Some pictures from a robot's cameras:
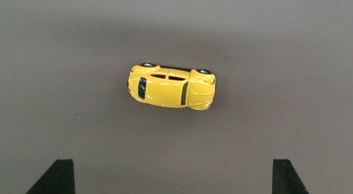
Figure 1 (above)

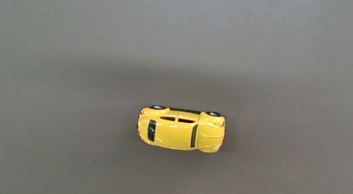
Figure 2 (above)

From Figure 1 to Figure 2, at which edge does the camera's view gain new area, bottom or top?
Top
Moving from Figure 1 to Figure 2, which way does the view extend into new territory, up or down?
Up
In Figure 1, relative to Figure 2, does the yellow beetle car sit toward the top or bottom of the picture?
Top
